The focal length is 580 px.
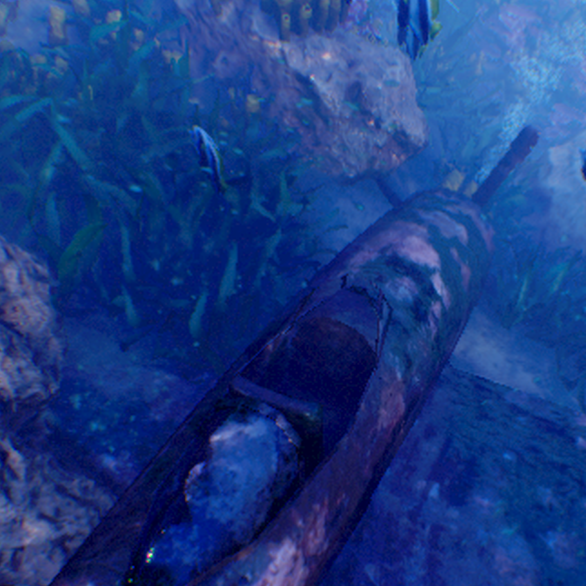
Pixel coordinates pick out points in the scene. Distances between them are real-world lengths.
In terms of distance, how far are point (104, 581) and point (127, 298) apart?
3.02m

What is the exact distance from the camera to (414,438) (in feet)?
16.0

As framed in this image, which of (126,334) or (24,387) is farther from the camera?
(126,334)

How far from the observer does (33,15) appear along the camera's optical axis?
24.7 ft

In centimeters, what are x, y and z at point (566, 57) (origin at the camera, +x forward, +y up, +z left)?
(1229, 500, -589)

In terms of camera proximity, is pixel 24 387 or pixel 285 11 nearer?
pixel 24 387

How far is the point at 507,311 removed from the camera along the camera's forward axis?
252 inches

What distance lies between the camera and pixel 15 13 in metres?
7.33

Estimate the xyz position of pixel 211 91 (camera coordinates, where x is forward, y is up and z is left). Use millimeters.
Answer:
(7491, 2314, 878)

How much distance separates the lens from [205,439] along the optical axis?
3308mm

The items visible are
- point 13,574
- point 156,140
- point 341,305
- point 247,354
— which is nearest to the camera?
point 13,574

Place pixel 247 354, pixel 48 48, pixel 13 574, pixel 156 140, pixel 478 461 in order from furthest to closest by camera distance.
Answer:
pixel 48 48 → pixel 156 140 → pixel 478 461 → pixel 247 354 → pixel 13 574

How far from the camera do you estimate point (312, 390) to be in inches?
172

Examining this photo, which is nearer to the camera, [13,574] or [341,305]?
[13,574]

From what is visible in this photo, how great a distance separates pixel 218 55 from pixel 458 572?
245 inches

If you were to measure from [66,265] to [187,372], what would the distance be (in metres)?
1.24

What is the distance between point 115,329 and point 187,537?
3103 millimetres

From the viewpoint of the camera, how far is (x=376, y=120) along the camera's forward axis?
7217mm

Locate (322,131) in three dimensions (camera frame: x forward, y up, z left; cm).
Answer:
(722, 187, -41)

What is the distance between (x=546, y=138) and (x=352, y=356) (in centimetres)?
947

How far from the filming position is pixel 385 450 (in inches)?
145

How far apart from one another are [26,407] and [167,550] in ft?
6.62

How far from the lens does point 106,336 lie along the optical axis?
203 inches
